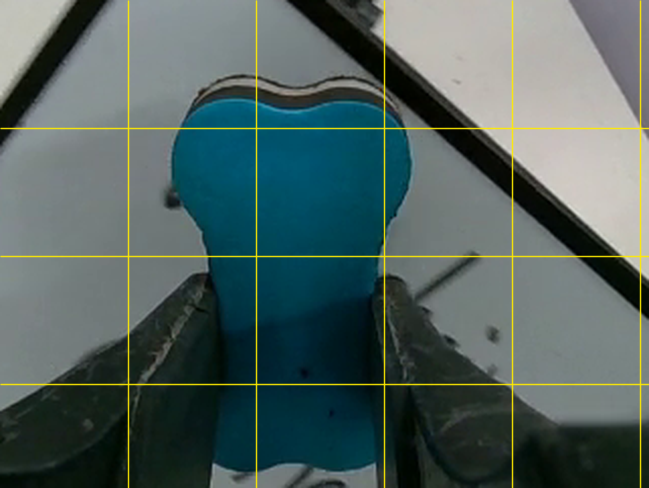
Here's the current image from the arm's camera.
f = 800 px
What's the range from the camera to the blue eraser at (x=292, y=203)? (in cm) 12.8 cm.
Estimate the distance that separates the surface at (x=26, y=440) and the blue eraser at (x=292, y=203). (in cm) 6.3 cm.
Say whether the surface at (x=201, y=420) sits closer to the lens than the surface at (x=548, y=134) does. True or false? True.
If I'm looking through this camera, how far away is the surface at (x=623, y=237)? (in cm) 53.9 cm.
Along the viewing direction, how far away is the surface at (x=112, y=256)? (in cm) 17.2 cm.
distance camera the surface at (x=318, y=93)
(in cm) 12.7 cm.
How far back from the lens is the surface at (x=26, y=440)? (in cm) 7.6 cm.
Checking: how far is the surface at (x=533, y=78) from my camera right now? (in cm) 54.9 cm.
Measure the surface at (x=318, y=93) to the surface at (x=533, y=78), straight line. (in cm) 45.6 cm.
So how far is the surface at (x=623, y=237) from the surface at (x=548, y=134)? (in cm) 8.7 cm.
